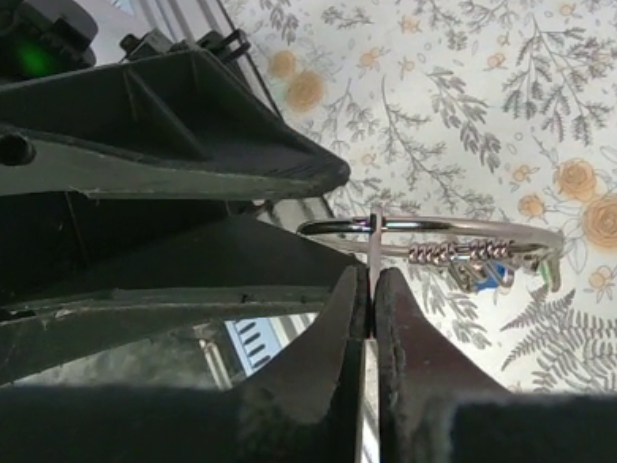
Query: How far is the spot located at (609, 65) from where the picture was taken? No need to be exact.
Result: ~0.44 m
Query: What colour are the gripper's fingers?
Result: Black
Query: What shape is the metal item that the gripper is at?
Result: A rounded loop or ring
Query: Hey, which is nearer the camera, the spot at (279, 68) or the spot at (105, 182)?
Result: The spot at (105, 182)
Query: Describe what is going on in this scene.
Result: A gripper is positioned at a shiny metal loop that has coiled wire and small clips on it. Behind it is a pale surface with a printed pattern of flowers and leaves. Part of a light blue slotted object shows beneath the gripper.
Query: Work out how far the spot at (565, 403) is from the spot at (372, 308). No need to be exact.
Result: ~0.08 m
